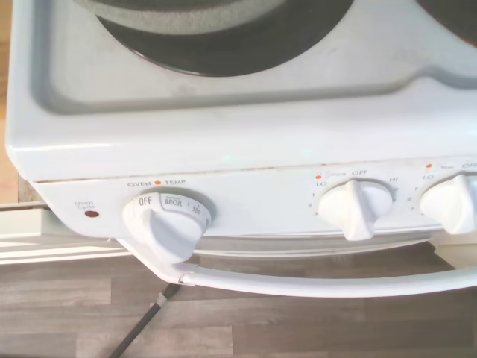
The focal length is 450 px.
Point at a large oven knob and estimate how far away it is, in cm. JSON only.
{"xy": [168, 220], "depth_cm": 29.7}
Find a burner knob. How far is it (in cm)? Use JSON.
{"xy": [357, 207], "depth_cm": 28.6}
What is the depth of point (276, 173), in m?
0.29
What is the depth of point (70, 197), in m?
0.30
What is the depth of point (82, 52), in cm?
28.1
